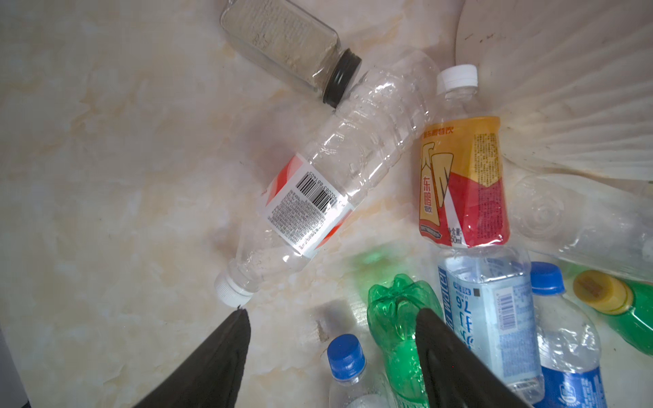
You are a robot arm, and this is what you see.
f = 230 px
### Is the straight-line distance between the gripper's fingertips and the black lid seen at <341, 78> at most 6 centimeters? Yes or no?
no

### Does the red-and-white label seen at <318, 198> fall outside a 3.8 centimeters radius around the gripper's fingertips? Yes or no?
yes

